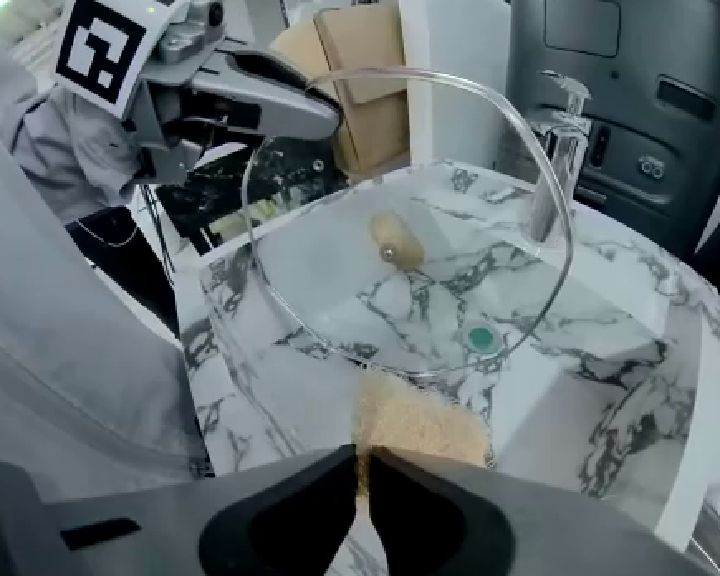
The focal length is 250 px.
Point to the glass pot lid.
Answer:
[409,229]

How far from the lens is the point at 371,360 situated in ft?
1.076

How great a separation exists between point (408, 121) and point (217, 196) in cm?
62.5

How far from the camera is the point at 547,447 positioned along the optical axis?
204mm

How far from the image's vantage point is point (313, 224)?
319mm

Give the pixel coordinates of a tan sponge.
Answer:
(422, 422)

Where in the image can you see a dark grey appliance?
(641,43)

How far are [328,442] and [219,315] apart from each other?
18.4 cm

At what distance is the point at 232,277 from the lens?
0.932 feet

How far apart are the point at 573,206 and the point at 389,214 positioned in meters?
0.258

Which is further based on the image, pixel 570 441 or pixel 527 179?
pixel 527 179

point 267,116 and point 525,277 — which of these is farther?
point 525,277

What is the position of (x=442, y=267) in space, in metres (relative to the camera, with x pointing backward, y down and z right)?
(-0.404, -0.036, 0.136)

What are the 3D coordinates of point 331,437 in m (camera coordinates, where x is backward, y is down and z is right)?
(-0.250, 0.169, -0.033)

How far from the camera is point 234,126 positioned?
14.5 cm

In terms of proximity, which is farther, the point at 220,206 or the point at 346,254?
the point at 220,206

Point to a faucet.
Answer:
(556, 128)

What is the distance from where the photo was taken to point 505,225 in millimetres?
306

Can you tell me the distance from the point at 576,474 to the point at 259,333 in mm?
443

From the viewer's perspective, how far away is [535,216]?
26.2 centimetres

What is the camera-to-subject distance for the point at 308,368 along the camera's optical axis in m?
0.328
